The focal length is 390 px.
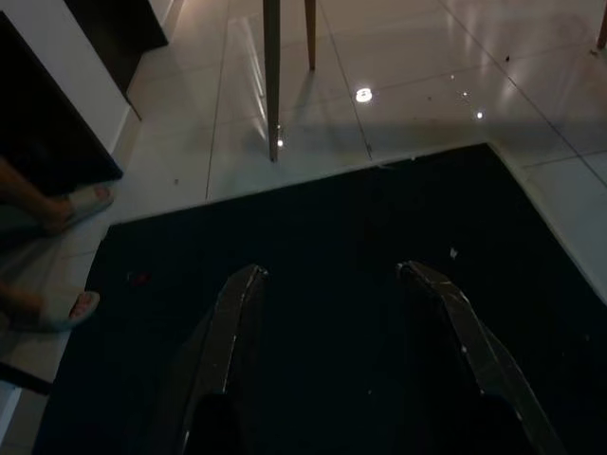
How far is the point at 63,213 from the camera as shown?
1.257 m

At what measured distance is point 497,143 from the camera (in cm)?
117.0

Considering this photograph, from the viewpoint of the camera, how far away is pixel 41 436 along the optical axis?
2.916 ft

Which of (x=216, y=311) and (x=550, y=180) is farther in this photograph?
(x=550, y=180)

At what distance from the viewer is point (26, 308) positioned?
108.1 cm

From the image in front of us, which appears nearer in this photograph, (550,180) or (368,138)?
(550,180)

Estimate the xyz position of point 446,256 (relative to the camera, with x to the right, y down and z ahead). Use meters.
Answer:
(0.344, 0.072, 0.965)

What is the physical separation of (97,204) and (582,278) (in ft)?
4.670

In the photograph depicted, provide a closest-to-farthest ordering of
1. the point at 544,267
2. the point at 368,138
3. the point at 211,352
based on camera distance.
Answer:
the point at 211,352 → the point at 544,267 → the point at 368,138

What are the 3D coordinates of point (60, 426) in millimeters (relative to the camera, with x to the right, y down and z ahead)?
(-564, 454, 893)

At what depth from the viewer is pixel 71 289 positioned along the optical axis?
1126 mm

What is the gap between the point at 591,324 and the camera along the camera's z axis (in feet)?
2.687

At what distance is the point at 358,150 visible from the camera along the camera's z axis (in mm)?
1269

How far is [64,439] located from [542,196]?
1294 mm

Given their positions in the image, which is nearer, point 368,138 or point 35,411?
point 35,411

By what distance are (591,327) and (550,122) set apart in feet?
2.163

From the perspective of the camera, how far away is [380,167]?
3.940 feet

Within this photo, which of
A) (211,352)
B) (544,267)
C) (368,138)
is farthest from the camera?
(368,138)

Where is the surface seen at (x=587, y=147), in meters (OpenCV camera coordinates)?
(0.789, -0.226, 1.097)

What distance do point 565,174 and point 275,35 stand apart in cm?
86.5

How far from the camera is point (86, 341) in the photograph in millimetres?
1007

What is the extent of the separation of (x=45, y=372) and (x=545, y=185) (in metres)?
1.387

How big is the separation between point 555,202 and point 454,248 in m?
0.298
